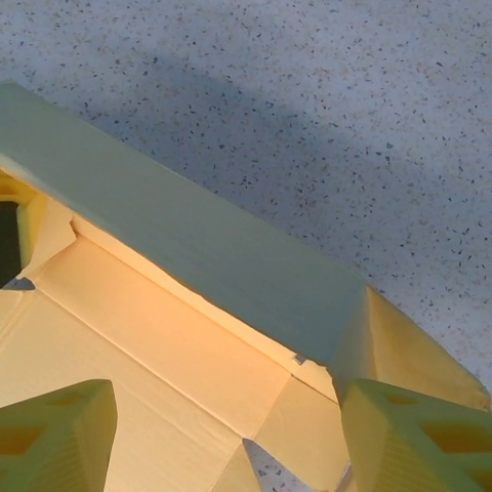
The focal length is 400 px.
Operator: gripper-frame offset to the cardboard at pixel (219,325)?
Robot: 4 millimeters left, 62 millimeters down, 110 millimeters forward.
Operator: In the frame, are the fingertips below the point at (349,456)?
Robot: No.
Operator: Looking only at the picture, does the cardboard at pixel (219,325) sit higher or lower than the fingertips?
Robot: Higher.
